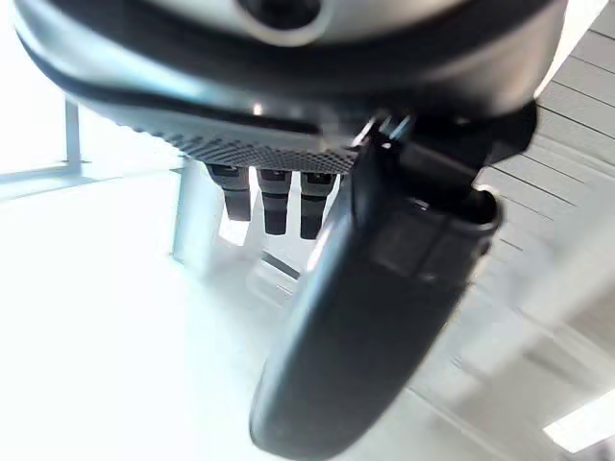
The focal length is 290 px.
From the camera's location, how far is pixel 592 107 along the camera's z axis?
42.01 inches

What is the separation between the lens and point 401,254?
0.202 ft

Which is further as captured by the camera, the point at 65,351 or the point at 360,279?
the point at 65,351

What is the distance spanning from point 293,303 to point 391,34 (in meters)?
0.065

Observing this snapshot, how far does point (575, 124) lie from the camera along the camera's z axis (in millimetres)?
1104

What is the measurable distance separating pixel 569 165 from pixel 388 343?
147.5 cm

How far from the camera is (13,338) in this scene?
1.198 metres

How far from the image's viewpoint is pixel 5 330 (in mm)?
1203

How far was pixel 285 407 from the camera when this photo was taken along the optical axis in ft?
0.298

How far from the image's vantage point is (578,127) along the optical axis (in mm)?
1100

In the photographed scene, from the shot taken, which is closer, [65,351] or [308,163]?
[308,163]

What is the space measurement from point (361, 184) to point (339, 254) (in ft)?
0.053

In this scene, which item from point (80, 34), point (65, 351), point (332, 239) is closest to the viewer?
point (80, 34)

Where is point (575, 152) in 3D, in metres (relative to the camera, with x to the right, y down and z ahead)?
(0.987, -0.348, 1.125)

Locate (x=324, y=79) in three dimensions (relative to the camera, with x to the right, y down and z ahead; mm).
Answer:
(1, -27, 49)

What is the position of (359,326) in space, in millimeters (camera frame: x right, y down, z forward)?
(10, 21, 71)

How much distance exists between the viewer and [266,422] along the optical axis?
98 mm

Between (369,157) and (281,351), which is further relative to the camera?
(281,351)

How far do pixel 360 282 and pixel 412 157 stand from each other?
2.9cm

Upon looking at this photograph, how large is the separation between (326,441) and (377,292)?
0.062 meters

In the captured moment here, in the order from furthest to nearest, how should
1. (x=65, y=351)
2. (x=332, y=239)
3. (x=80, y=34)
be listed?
1. (x=65, y=351)
2. (x=332, y=239)
3. (x=80, y=34)

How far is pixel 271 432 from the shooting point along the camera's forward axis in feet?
0.324

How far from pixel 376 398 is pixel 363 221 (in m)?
0.054
